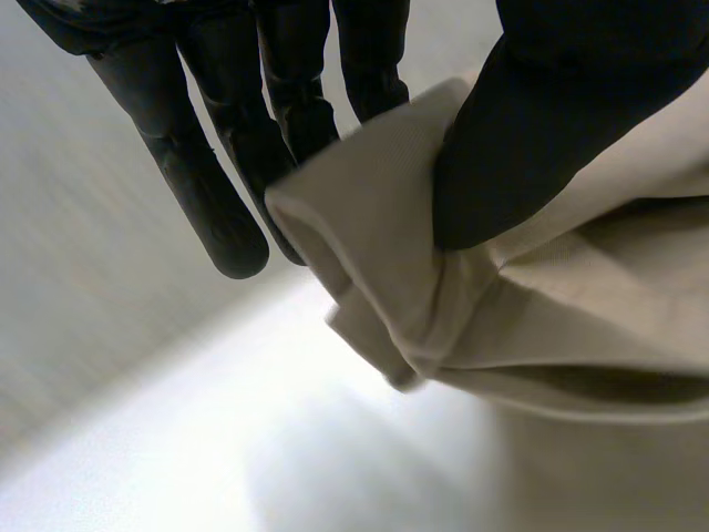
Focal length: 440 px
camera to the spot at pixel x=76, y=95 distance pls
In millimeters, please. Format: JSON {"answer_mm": 492}
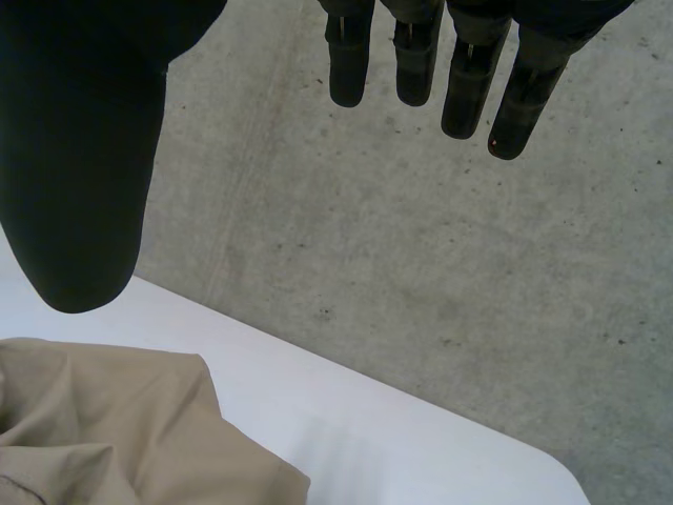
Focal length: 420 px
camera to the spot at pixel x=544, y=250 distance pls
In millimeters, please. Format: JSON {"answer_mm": 619}
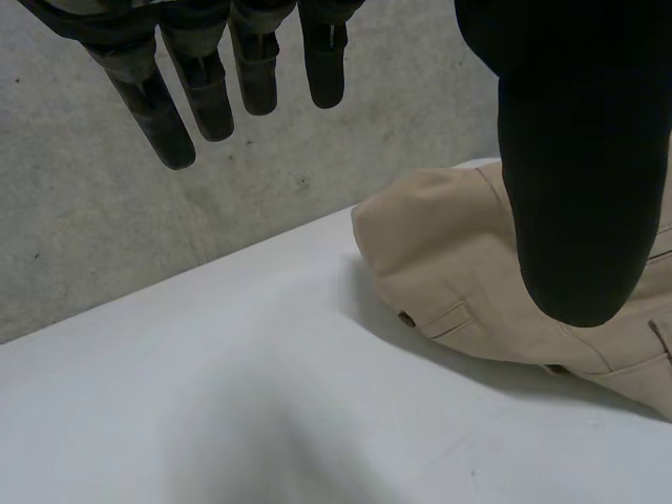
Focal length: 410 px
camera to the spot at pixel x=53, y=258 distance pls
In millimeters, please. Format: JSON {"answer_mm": 578}
